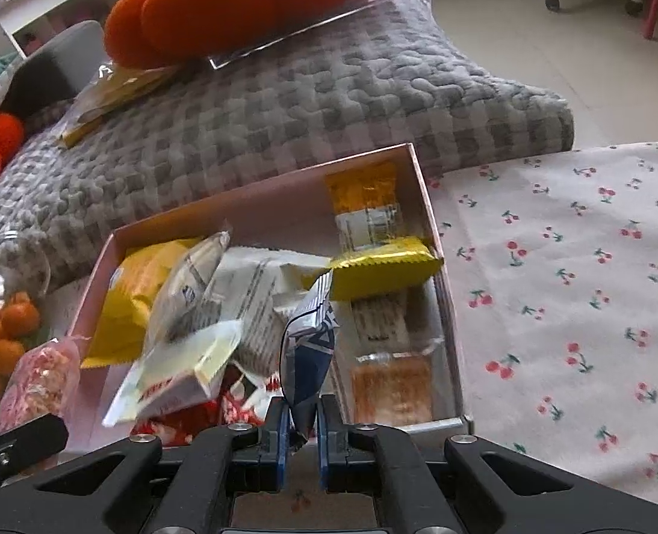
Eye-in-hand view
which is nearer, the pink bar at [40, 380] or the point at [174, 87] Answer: The pink bar at [40, 380]
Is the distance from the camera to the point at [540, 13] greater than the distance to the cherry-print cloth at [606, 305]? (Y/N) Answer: Y
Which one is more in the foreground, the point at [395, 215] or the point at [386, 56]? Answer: The point at [395, 215]
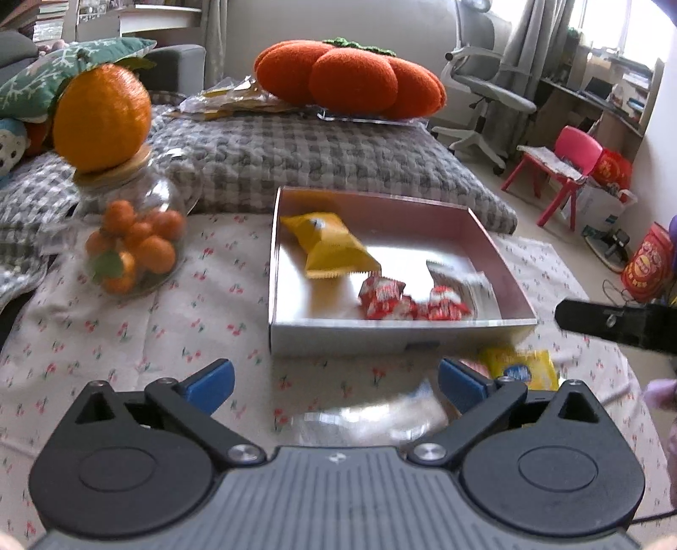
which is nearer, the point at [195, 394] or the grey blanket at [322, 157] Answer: The point at [195, 394]
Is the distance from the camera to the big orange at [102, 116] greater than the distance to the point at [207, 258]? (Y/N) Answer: N
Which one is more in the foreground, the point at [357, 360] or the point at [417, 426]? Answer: The point at [417, 426]
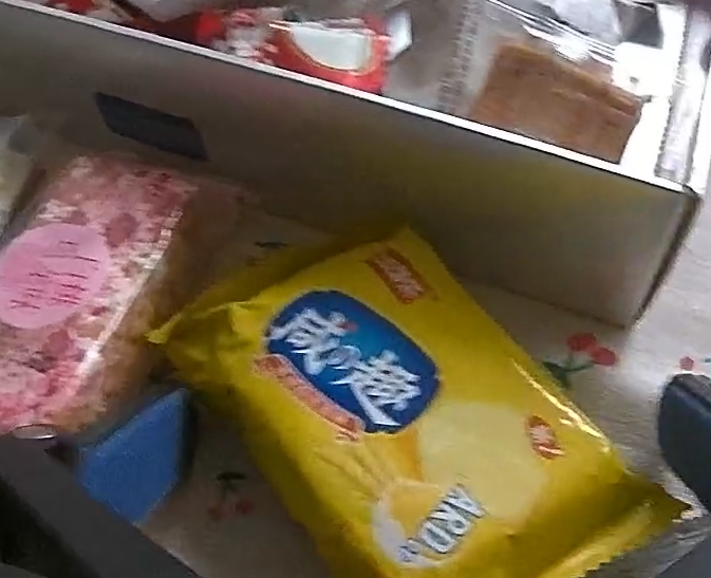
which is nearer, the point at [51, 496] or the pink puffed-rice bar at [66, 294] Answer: The point at [51, 496]
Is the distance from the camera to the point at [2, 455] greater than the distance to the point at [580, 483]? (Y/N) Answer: N
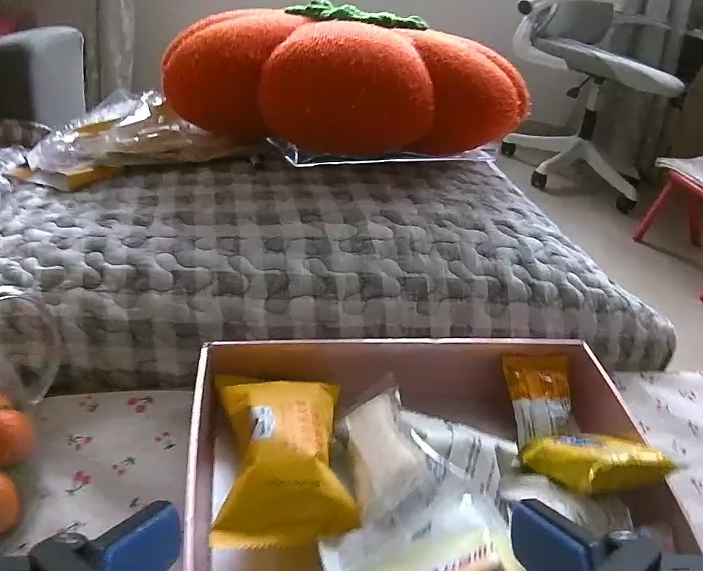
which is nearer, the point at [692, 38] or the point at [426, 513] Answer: The point at [426, 513]
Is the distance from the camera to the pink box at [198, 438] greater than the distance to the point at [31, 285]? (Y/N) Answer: N
